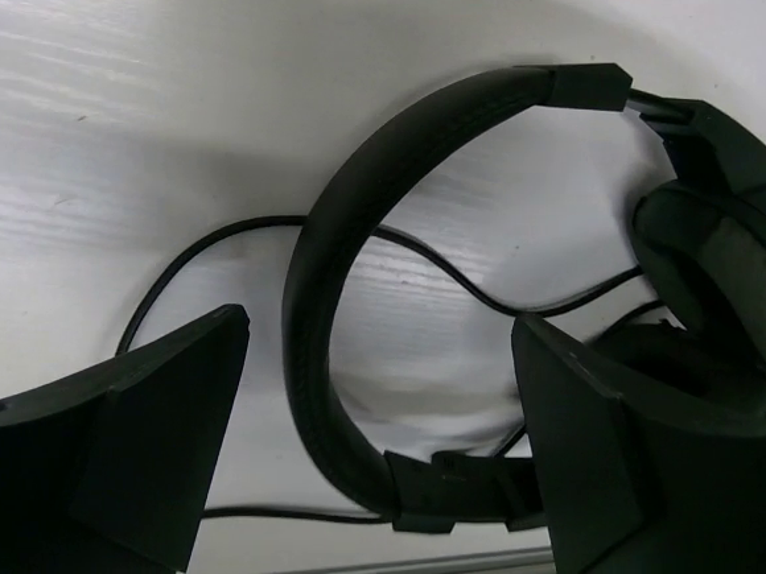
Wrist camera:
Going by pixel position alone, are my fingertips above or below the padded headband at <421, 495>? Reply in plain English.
In the picture, the fingertips are above the padded headband at <421, 495>.

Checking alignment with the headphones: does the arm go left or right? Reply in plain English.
The answer is right.

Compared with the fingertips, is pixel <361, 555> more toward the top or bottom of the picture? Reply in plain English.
Pixel <361, 555> is closer to the bottom edge than the fingertips.

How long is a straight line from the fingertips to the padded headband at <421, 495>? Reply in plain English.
Looks like 0.080 m.

